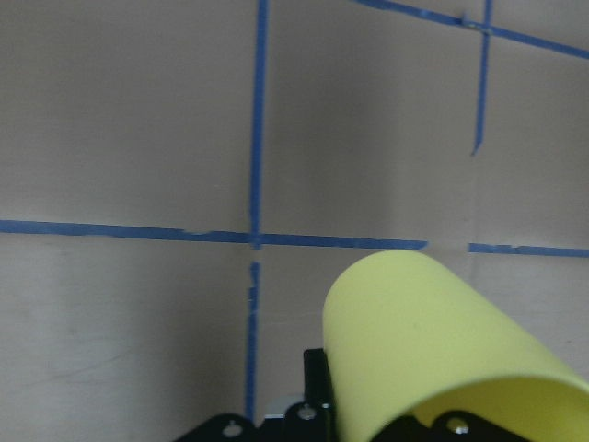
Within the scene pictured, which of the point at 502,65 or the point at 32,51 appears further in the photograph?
the point at 502,65

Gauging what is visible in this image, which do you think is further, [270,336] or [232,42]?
[270,336]

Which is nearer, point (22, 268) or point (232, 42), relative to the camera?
point (22, 268)

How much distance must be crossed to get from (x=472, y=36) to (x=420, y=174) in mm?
161

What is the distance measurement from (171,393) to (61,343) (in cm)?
10.4

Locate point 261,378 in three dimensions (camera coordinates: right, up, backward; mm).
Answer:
(-34, -150, -411)

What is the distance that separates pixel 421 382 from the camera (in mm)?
101

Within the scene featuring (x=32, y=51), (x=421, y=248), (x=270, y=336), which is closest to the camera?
(x=32, y=51)

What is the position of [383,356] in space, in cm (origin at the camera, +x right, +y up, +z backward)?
(2.3, -3.6, -11.5)

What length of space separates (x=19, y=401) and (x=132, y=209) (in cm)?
18.2

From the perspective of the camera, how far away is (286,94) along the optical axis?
1.314ft

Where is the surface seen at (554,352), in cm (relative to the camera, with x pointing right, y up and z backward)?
(31.5, -15.8, -52.0)

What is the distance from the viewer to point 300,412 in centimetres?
11.3

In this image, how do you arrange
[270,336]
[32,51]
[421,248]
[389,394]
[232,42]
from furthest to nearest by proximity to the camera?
[421,248] > [270,336] > [232,42] > [32,51] > [389,394]

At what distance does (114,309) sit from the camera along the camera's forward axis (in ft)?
1.207

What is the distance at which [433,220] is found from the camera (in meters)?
0.457

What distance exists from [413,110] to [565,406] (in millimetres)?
364

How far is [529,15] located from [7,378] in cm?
62.7

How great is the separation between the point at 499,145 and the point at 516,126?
33 mm

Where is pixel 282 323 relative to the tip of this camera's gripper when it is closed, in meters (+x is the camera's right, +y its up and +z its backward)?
(-0.027, -0.040, -0.253)

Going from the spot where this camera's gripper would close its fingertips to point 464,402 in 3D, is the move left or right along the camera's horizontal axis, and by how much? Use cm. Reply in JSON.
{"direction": "right", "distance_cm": 4.5}

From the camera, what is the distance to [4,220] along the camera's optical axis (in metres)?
0.339

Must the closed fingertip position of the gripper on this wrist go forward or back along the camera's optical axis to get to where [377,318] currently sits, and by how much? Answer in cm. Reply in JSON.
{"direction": "back", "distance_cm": 3.0}

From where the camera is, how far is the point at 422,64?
442 mm

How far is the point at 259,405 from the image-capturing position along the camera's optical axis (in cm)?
41.2

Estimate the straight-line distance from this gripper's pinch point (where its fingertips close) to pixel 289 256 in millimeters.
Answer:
253

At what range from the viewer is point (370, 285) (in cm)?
14.9
